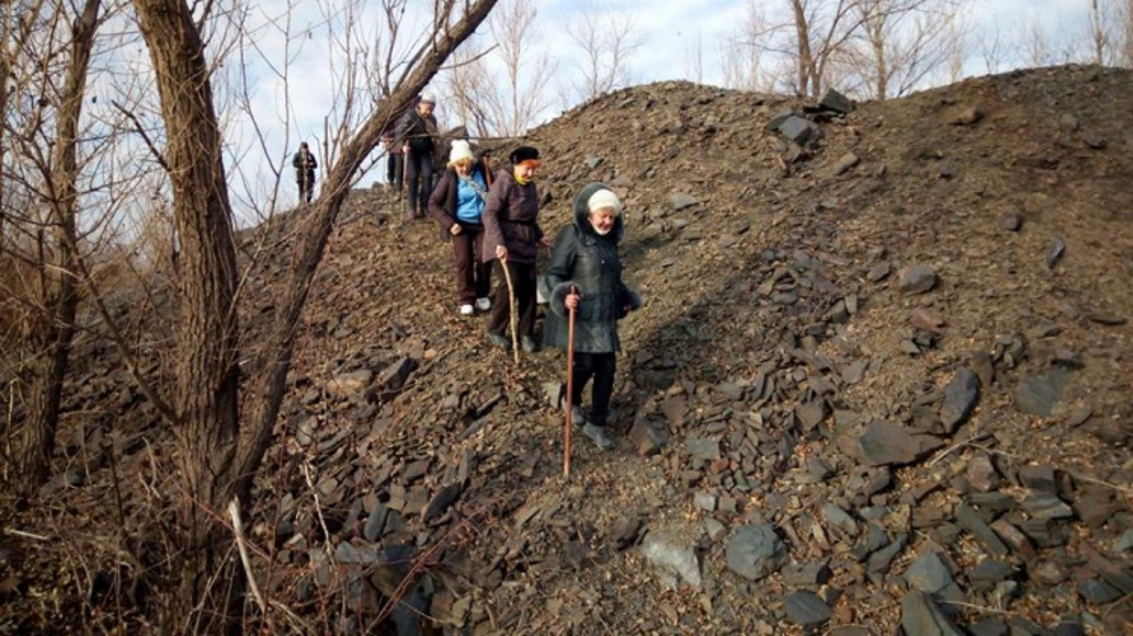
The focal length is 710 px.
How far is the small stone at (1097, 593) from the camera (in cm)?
368.8
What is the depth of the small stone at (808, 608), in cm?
386.3
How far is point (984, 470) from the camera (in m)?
4.33
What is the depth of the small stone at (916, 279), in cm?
585.9
